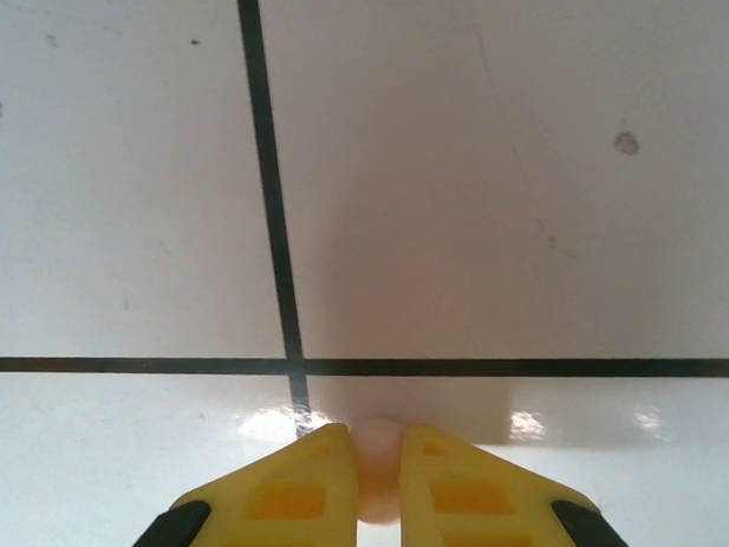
Prompt: What's the 3D distance the spot at pixel (x=313, y=495) to the pale pink earbud at (x=376, y=457)? Tell me briefly.
Response: Roughly 0.024 meters.

Prompt: What's the 3D distance the spot at pixel (x=245, y=382) to the spot at pixel (x=436, y=147)? Tell me briefly.
Response: Roughly 0.064 meters.

Prompt: What's the 3D distance the spot at pixel (x=294, y=320) to the spot at pixel (x=652, y=266)? Tell me briefly.
Response: Roughly 0.068 meters.

Prompt: What's the 3D distance the spot at pixel (x=194, y=290) to the spot at pixel (x=75, y=266)? Tell me briefly.
Response: Roughly 0.028 meters.

Prompt: I need to know: is the spot at pixel (x=294, y=320) over 0.051 meters from the camera? Return a boolean.
Response: true

Prompt: depth from camera for the pale pink earbud at (x=376, y=457)
Tell me briefly.
Response: Looks like 0.092 meters.

Prompt: What distance is the spot at pixel (x=194, y=290) from the camera at? Tell me briefly.
Response: Looks like 0.098 meters.

Prompt: Would you say the spot at pixel (x=245, y=382) lies more than 0.08 meters from where the camera is? Return a boolean.
Response: true

